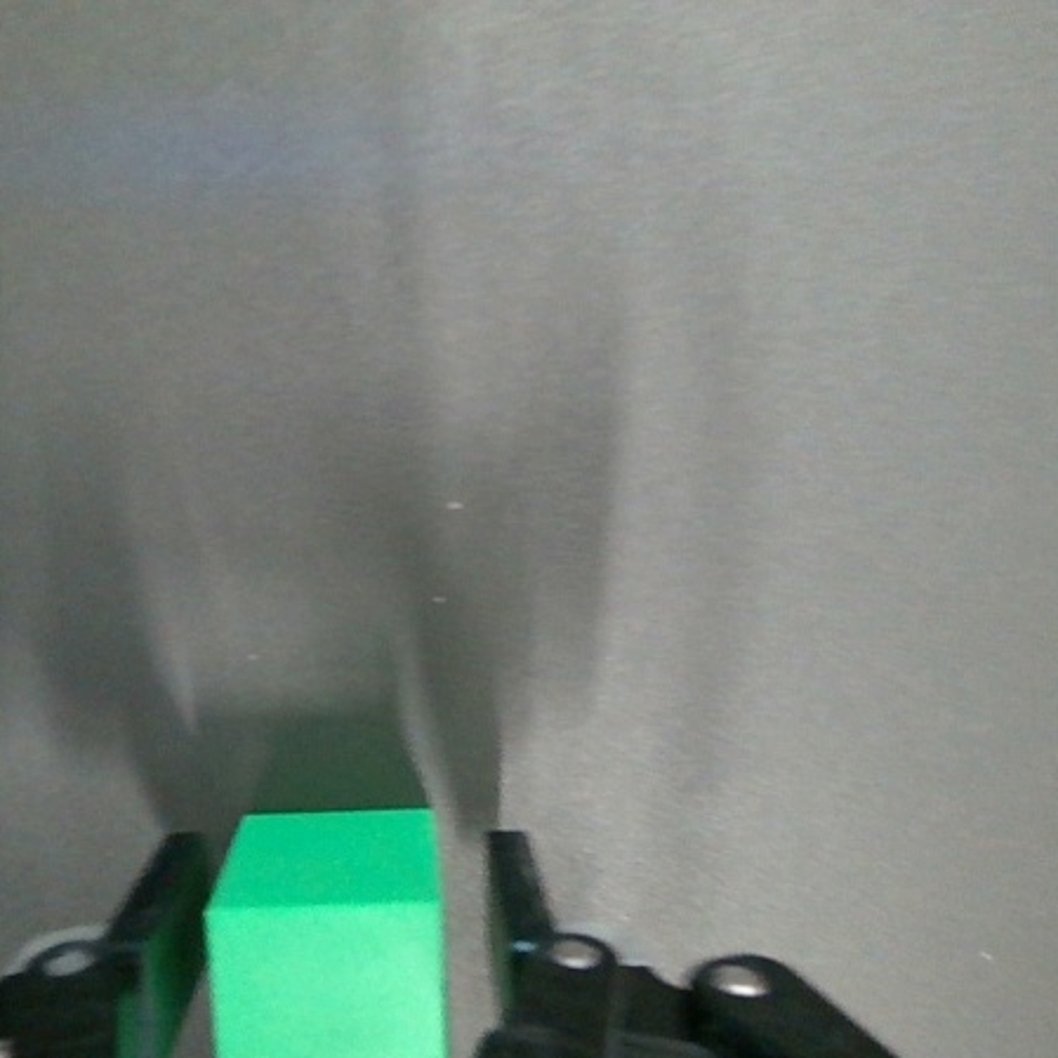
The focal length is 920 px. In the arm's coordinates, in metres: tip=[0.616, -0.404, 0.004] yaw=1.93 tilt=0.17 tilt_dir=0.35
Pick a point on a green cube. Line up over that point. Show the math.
Green cube: at (328, 957)
Going straight down, the gripper lands at: (348, 920)
Gap right in the image ≈ 0.000 m
Gap up in the image ≈ 0.013 m (as if seen from straight overhead; perspective puts the point's pixel below the landing spot)
Image right, in the arm's axes = (cos(yaw), sin(yaw)) = (cos(1.93), sin(1.93)) = (-0.352, 0.936)
Image up, in the arm's axes = (-sin(yaw), cos(yaw)) = (-0.936, -0.352)
Move = gap right · image right + gap up · image up = 0.000 · (-0.352, 0.936) + 0.013 · (-0.936, -0.352) = (-0.012, -0.005) m
New position = tip + move = (0.616, -0.404) + (-0.012, -0.005) = (0.604, -0.409) m
Length of the move = √((-0.012)² + (-0.005)²) = 0.013 m
Lined up before moving (within 0.02 m)? 0.013 < 0.02, so yes
